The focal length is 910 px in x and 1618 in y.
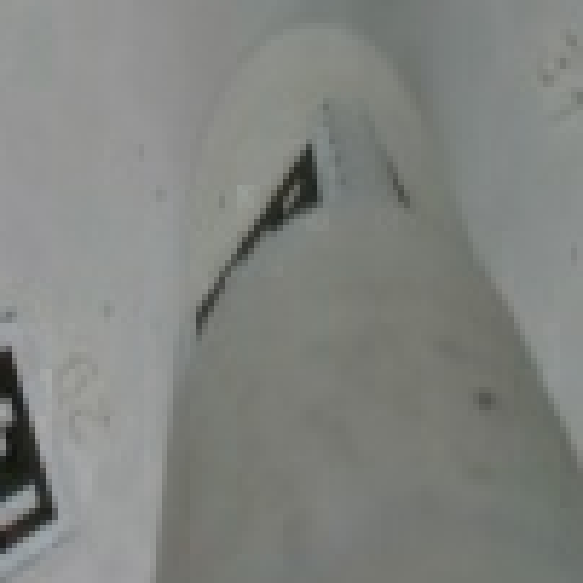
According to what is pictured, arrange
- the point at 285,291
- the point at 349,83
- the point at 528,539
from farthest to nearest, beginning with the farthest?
1. the point at 349,83
2. the point at 285,291
3. the point at 528,539

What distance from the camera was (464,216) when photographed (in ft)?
0.508

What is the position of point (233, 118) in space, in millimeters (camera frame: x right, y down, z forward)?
(-9, -16, 145)

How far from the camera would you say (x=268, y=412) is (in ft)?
0.234

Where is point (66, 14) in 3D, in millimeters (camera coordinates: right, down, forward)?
(-36, -25, 145)

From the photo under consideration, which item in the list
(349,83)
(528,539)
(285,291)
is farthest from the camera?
(349,83)

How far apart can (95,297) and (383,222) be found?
0.256 feet

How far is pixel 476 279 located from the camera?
0.088 meters

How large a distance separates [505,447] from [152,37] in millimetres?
94

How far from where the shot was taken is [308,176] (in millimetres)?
109

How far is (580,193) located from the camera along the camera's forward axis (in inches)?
6.10

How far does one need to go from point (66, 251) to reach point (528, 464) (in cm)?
10.4

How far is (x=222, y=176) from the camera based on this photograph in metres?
0.140

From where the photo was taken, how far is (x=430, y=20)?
148 millimetres

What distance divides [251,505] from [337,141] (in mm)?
50

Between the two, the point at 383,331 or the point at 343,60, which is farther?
the point at 343,60

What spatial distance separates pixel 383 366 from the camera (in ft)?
0.230

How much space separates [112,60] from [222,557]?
3.61 inches

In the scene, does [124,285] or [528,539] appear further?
[124,285]

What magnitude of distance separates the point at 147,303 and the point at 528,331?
0.065 meters

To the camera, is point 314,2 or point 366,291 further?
point 314,2

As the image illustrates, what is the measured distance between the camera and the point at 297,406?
0.069 meters

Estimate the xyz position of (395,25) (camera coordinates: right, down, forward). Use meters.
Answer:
(0.017, -0.024, 0.148)
